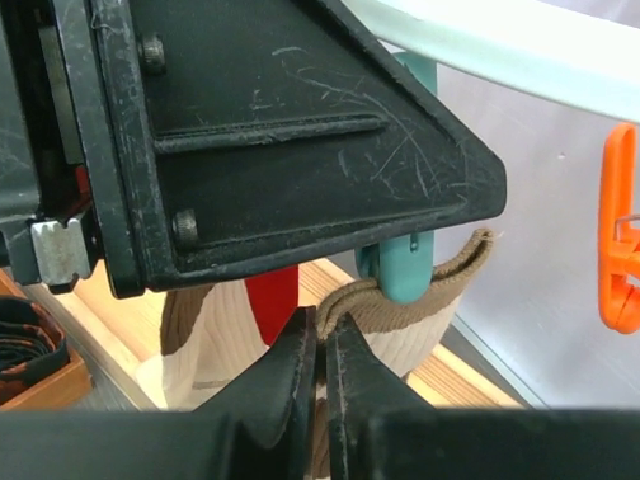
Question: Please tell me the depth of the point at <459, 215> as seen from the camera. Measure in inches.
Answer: about 4.7 in

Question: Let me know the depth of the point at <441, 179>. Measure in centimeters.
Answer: about 11.6 cm

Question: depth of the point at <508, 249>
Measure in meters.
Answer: about 0.566 m

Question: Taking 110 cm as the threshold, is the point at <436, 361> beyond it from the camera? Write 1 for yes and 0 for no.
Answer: 0

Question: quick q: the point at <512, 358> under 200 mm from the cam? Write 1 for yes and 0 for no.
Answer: 0

